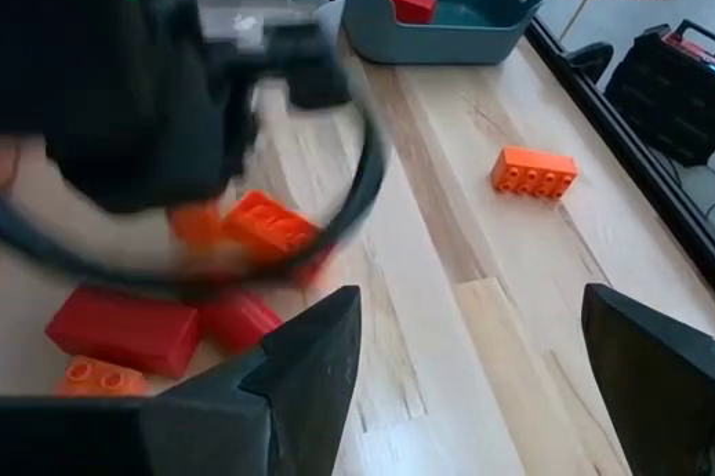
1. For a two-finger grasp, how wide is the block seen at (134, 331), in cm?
about 3.4 centimeters
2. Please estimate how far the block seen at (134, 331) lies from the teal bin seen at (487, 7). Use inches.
about 19.7 inches
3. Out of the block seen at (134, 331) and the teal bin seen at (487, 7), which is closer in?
the block
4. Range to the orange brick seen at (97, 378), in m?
about 0.214 meters
